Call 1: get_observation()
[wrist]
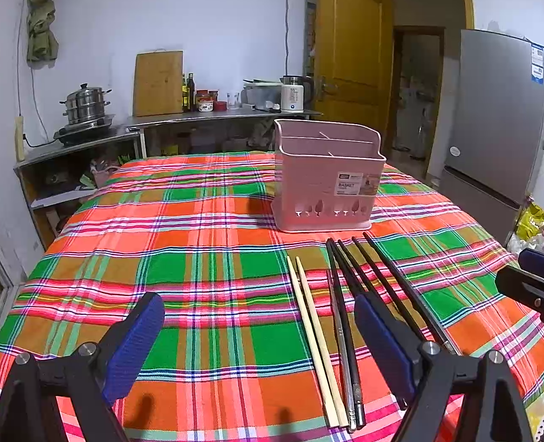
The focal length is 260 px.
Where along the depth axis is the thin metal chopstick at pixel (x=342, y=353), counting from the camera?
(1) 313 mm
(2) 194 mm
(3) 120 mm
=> 2
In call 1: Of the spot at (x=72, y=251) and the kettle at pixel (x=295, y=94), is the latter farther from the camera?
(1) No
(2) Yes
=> 2
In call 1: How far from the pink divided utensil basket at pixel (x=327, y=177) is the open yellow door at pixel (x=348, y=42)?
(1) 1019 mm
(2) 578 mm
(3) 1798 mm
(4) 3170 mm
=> 3
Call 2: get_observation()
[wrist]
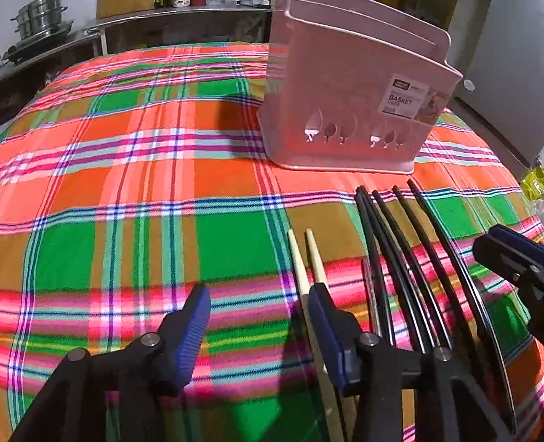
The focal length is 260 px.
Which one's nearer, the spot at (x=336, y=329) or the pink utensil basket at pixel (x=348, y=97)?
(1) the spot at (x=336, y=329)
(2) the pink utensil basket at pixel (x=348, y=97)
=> 1
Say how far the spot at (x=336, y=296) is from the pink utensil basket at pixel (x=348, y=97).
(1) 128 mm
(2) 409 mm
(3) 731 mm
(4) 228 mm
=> 1
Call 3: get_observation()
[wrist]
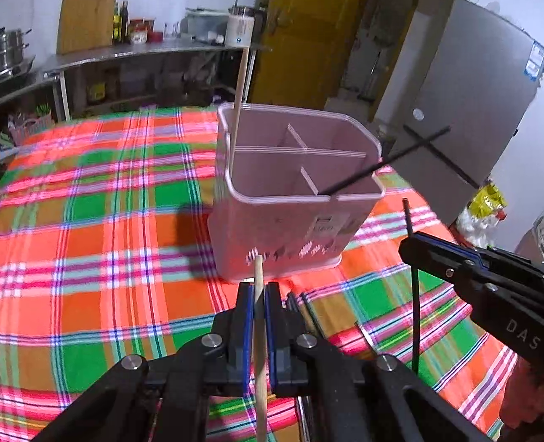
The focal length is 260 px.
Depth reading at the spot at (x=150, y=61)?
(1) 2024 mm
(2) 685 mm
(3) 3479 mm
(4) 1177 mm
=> 4
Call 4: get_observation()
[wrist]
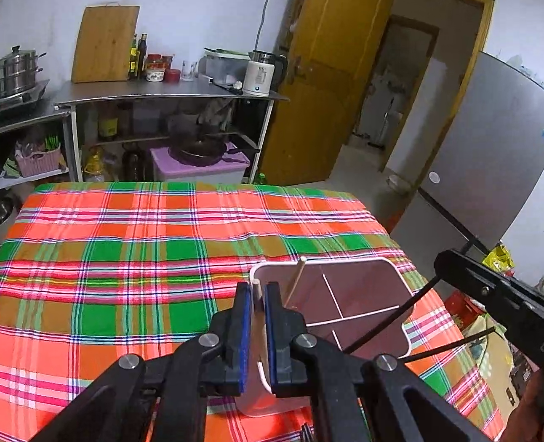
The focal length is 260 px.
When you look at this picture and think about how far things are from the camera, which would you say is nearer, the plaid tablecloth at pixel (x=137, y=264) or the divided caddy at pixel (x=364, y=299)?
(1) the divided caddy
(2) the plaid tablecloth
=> 1
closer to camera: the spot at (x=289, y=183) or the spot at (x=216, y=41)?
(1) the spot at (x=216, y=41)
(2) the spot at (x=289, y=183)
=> 1
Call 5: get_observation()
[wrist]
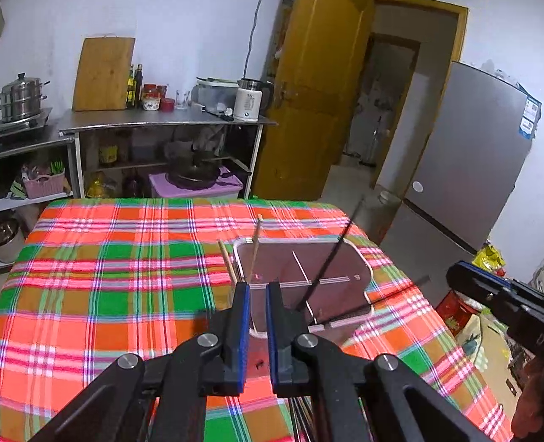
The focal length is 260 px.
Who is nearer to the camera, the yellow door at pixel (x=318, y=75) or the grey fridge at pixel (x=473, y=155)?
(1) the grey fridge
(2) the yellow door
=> 1
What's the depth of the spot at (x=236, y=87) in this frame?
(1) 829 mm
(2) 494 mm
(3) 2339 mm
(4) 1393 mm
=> 4
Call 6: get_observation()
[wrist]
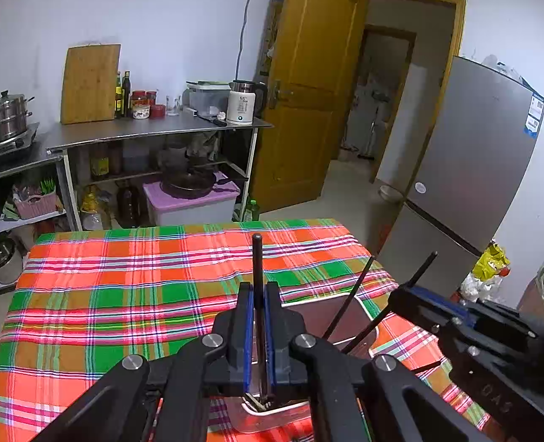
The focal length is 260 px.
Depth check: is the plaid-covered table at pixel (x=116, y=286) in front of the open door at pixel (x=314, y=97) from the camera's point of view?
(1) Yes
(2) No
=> 1
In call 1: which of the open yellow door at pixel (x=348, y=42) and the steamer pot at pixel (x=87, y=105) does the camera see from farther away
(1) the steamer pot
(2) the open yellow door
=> 2
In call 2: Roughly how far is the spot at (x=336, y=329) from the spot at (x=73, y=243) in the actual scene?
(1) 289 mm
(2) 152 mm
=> 2
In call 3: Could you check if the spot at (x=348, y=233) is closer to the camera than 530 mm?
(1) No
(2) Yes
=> 2
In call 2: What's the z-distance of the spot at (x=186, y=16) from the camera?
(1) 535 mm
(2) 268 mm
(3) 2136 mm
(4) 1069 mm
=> 4
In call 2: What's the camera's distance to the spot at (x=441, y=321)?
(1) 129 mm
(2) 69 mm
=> 1
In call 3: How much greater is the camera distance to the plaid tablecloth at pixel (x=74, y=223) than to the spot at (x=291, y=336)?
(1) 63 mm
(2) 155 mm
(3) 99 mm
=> 2
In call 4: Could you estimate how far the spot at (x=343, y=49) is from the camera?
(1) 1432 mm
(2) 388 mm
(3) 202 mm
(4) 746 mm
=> 1
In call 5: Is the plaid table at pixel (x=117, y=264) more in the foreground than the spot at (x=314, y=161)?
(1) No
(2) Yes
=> 2
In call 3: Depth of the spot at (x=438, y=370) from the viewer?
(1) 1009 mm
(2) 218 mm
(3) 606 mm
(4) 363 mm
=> 2
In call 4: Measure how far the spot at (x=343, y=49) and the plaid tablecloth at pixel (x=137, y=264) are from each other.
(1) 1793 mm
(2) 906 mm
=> 1
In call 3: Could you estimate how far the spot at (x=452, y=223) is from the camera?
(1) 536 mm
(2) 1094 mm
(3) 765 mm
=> 2
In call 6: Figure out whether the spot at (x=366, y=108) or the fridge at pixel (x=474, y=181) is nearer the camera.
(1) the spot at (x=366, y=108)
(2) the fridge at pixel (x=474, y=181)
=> 2
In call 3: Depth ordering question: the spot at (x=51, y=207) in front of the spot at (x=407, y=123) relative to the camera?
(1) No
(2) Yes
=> 2
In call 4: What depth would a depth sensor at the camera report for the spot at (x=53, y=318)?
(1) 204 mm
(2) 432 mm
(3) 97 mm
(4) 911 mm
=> 1
